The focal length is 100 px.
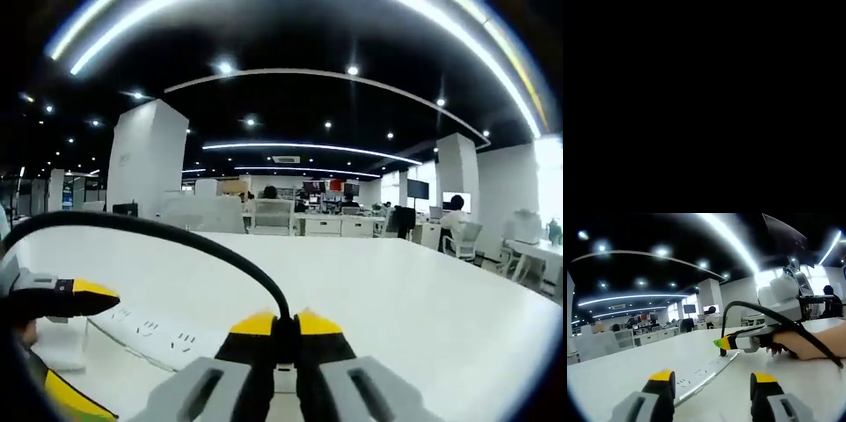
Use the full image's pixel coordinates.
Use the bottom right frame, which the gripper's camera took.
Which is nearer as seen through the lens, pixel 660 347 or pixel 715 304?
pixel 660 347

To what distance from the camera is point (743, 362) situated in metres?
0.183

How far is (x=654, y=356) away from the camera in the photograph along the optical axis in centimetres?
30.5

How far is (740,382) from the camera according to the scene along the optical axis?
120 mm

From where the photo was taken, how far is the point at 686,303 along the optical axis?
6431mm

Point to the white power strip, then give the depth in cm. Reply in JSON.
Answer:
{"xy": [702, 376], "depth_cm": 15.3}

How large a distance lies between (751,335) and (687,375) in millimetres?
137

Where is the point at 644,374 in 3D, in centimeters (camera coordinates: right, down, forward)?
(-14.3, 12.6, 17.0)

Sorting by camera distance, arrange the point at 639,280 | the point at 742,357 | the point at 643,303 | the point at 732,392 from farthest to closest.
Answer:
the point at 643,303, the point at 639,280, the point at 742,357, the point at 732,392

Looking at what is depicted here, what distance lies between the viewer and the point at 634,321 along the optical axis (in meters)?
3.682

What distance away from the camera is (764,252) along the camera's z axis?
247.5 centimetres

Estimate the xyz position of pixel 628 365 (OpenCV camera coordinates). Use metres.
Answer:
(-0.246, 0.144, 0.218)

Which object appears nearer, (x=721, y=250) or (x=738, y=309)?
(x=721, y=250)

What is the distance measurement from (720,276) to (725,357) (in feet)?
14.479

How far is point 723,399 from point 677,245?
9.759 feet

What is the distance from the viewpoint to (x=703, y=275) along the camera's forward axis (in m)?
4.185

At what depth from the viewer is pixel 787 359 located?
13.4 cm

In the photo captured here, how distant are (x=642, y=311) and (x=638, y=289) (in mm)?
2521
